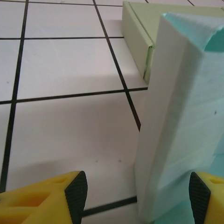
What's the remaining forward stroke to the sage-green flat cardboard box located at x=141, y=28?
~14.1 centimeters
